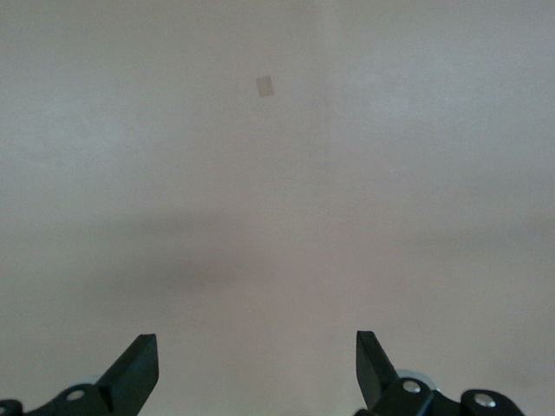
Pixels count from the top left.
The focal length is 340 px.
Of the point at (345, 113) and the point at (539, 347), the one nearer the lens is the point at (345, 113).
The point at (524, 307) lies at roughly twenty-three inches from the camera.
The Euclidean distance from the point at (345, 113) to the point at (270, 354) measures seventeen inches.
The point at (470, 46) lies at roughly twenty inches from the camera.
Taking depth into account, the point at (470, 46) and the point at (117, 334) are thirty inches apart.
Measured from the camera, the point at (86, 159) is twenty-one inches away.
